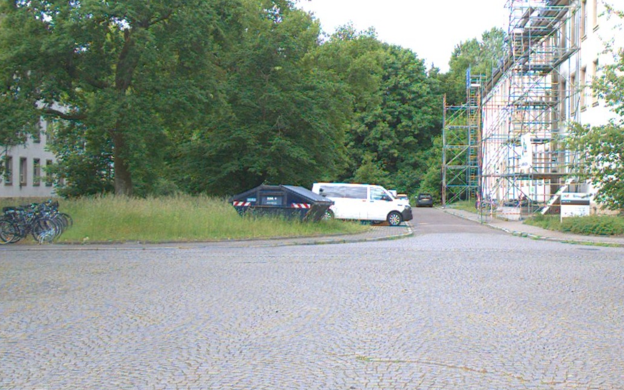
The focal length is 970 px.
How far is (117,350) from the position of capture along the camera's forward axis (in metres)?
9.80

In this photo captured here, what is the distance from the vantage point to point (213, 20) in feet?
162

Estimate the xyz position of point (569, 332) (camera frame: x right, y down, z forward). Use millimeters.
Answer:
(2847, 1458, 10513)

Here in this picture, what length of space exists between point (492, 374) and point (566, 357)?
115cm

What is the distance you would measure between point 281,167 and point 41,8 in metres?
19.3

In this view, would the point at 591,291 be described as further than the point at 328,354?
Yes

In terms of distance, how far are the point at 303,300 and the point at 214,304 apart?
1.24 metres

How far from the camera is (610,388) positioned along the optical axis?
24.5 feet

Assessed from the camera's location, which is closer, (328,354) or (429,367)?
(429,367)

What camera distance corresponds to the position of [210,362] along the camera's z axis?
879 centimetres

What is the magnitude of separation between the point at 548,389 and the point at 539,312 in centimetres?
490

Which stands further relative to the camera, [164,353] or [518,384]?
[164,353]

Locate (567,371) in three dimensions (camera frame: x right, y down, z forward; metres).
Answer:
(2.20, 1.45, 8.20)

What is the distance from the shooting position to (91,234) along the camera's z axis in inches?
1191

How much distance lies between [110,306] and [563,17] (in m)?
46.4

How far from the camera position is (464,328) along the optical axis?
10.9 metres

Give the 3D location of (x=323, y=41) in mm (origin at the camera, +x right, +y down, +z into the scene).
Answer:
(878, -11039, 73458)

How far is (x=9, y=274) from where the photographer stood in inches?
759

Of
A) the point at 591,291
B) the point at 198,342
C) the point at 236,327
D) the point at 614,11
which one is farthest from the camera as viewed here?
the point at 614,11

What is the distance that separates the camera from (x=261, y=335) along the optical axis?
10448 millimetres

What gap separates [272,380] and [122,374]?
1.36 metres

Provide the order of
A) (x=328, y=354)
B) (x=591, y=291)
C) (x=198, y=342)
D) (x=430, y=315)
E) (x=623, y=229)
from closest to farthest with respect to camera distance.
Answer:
(x=328, y=354) < (x=198, y=342) < (x=430, y=315) < (x=591, y=291) < (x=623, y=229)

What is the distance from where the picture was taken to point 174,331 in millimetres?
10906
